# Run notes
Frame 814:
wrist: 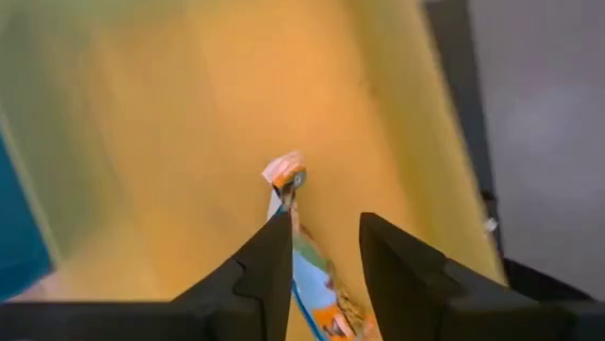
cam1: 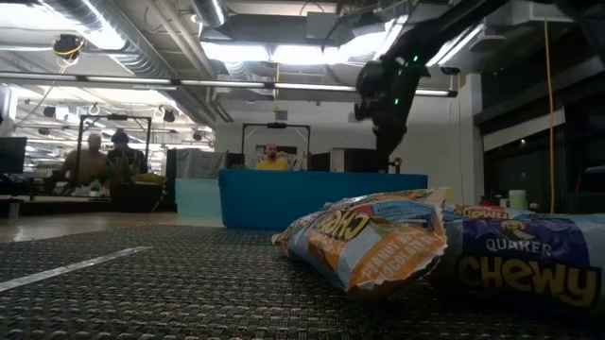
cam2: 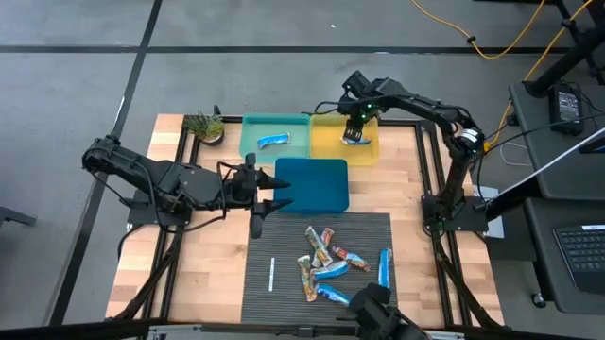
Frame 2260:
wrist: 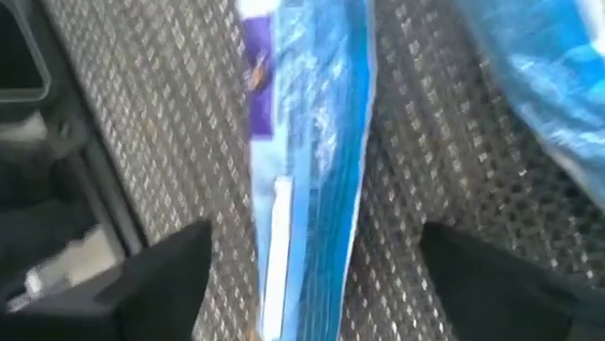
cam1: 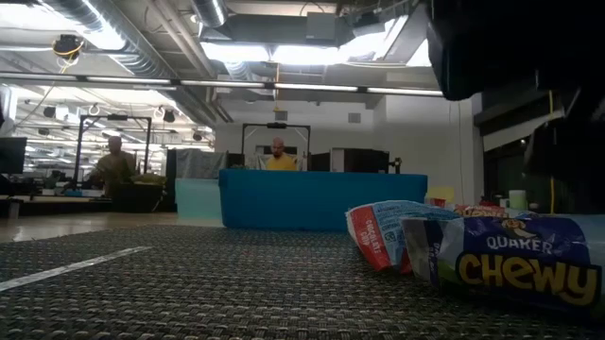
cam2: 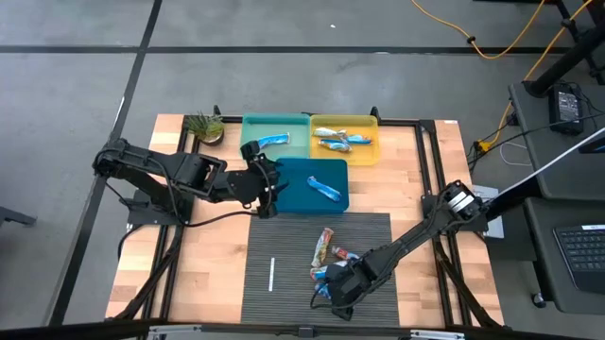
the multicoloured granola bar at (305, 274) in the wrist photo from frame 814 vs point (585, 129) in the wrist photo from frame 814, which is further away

Point (585, 129) in the wrist photo from frame 814.

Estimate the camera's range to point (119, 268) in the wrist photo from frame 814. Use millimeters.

About 213 mm.

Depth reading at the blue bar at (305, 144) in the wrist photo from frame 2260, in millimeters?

About 86 mm.

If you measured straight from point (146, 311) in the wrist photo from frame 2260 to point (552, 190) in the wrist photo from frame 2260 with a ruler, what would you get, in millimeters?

About 102 mm.

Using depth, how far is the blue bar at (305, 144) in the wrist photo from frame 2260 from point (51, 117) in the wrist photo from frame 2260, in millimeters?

About 126 mm.

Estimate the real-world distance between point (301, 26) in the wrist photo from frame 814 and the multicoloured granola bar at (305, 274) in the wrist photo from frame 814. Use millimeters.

About 145 mm.

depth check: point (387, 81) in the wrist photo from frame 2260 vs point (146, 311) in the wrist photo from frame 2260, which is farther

Point (387, 81) in the wrist photo from frame 2260.

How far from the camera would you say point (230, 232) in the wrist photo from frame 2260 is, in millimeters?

About 133 mm.

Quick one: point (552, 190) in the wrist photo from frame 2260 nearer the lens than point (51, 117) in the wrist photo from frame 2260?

Yes.

